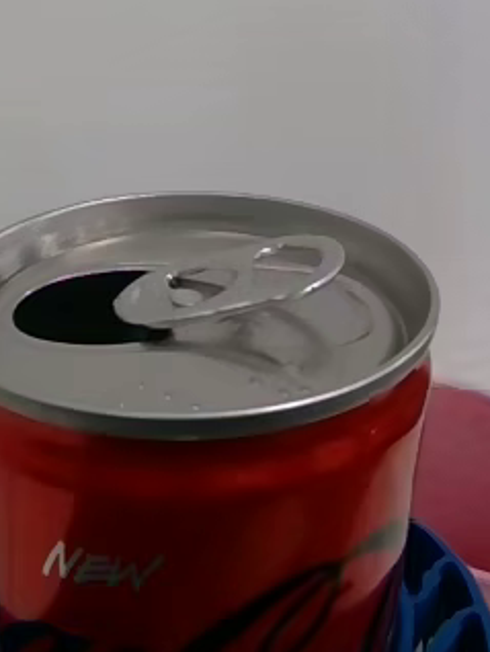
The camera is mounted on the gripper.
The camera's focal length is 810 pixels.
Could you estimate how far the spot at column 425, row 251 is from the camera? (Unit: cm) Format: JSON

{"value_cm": 42.1}

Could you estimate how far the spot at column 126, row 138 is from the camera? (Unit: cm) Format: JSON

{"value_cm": 27.3}

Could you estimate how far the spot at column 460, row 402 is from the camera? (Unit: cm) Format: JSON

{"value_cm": 46.3}

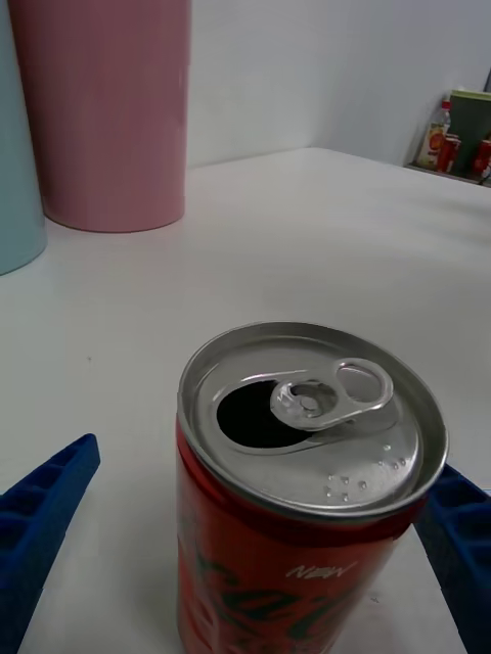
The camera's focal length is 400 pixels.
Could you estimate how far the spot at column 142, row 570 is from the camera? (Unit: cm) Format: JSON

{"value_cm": 14.5}

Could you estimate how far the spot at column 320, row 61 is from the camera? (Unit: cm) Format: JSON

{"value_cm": 75.5}

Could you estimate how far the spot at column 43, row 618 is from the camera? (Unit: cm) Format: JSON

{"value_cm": 13.0}

